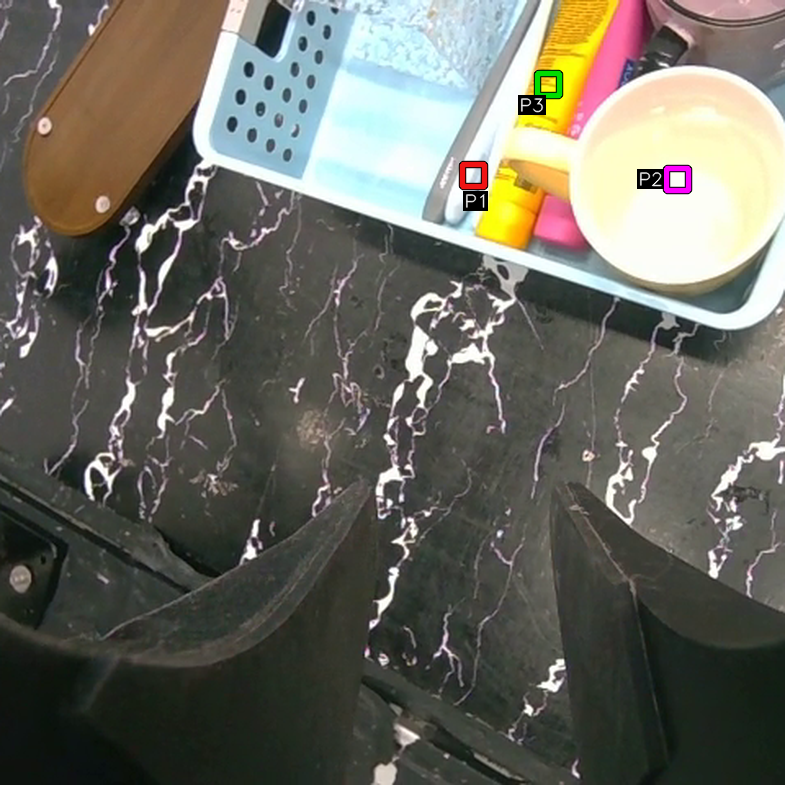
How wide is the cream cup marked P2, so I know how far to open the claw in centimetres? 8.0 centimetres
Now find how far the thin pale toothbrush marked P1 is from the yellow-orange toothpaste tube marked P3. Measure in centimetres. 6.1 centimetres
